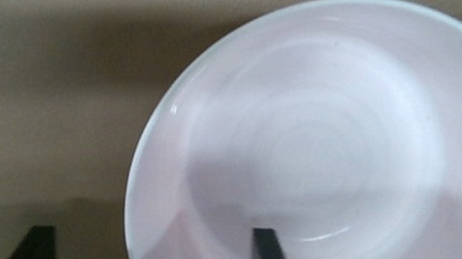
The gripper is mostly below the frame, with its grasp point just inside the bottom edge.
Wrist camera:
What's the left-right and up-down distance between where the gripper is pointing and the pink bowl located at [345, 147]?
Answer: 6.8cm right and 3.1cm up
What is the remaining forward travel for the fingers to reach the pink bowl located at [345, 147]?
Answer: 1.4cm
